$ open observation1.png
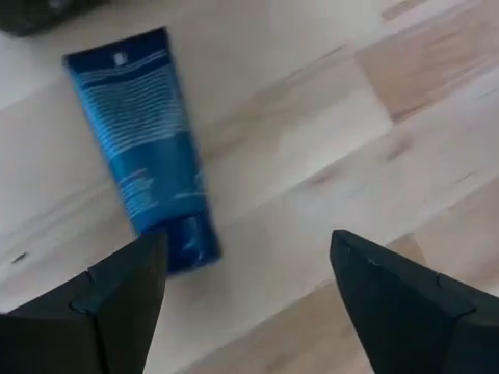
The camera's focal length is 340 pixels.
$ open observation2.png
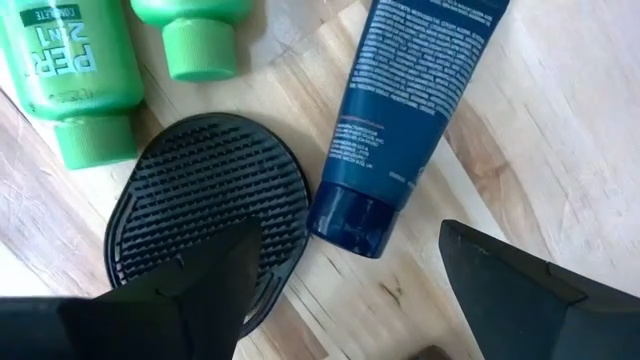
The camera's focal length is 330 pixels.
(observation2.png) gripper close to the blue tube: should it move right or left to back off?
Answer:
Left.
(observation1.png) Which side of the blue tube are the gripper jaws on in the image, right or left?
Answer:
Right.
